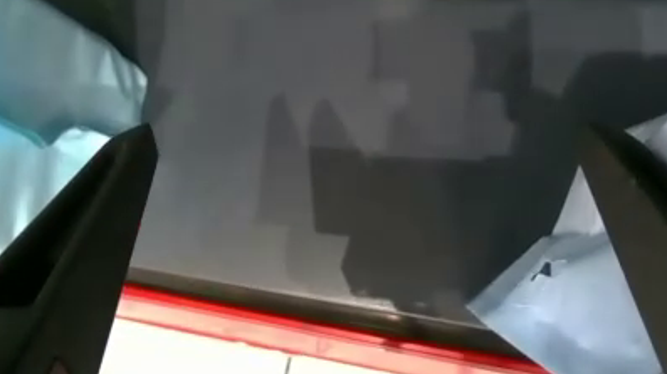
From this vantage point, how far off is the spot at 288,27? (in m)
It's about 0.243 meters away.
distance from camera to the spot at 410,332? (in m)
That's 0.218 meters.
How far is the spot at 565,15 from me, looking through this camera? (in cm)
Looks like 21.9 centimeters.
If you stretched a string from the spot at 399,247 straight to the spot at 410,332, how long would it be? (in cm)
Best guess: 3.4 centimeters.
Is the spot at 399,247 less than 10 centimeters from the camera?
nope
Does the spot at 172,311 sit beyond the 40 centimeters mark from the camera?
nope
